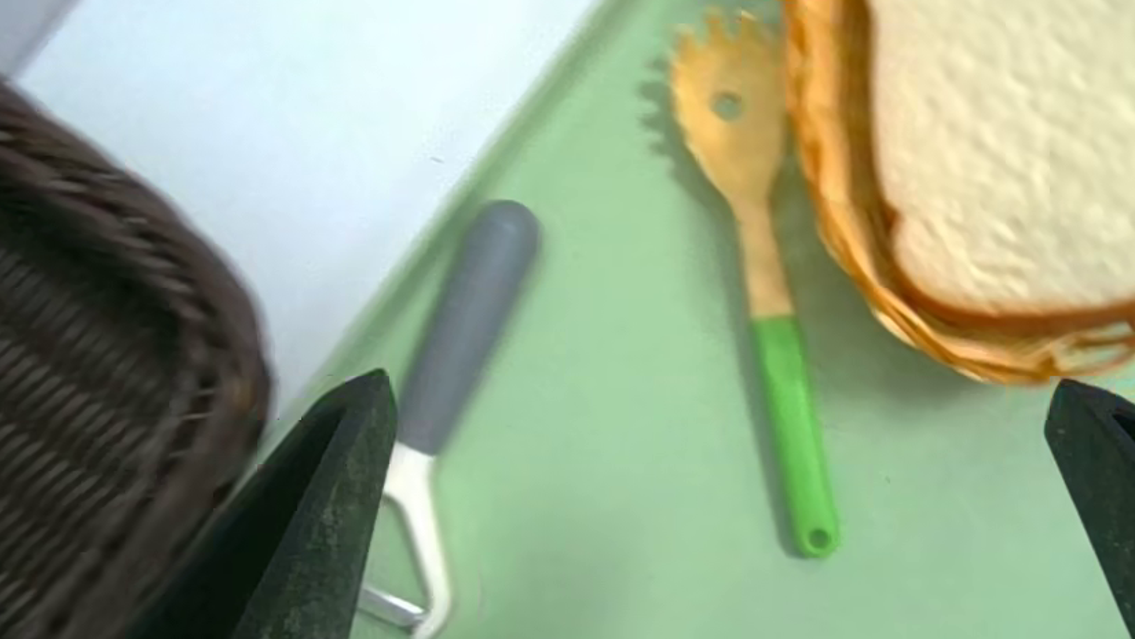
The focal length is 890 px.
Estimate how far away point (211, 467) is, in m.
0.206
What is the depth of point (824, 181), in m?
0.256
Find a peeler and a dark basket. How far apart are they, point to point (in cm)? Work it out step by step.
Peeler: at (445, 390), depth ≈ 28.4 cm
Dark basket: at (21, 307), depth ≈ 30.5 cm
Difference across the image ≈ 15.6 cm
Depth difference = 30.5 − 28.4 = 2.1 cm
Total distance = √(difference across the image² + depth difference²) = √(15.6² + 2.1²) = 15.7 cm
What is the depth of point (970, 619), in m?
0.282
